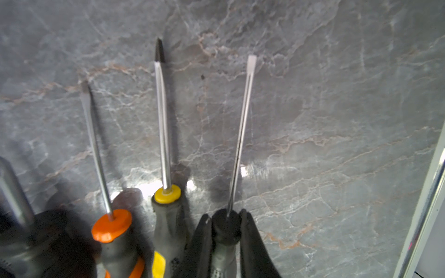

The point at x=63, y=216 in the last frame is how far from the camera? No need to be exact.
About 10 centimetres
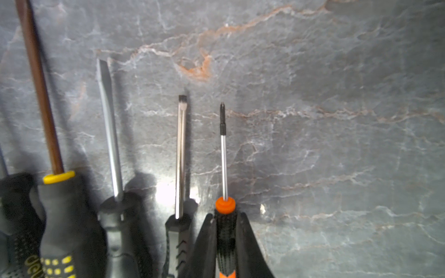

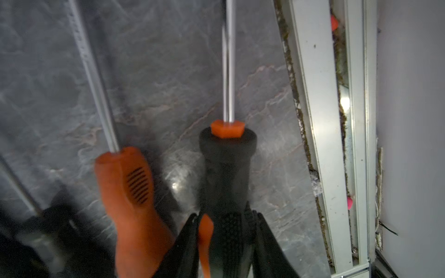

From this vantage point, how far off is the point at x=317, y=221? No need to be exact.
About 12 centimetres
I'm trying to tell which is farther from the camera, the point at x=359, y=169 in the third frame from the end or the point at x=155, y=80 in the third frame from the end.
The point at x=359, y=169 in the third frame from the end
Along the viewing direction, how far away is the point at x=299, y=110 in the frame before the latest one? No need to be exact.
About 8 centimetres
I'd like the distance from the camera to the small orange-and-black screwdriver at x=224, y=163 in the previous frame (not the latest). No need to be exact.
About 9 centimetres
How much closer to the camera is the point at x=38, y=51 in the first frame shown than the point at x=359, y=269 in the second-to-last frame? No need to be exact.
3 centimetres
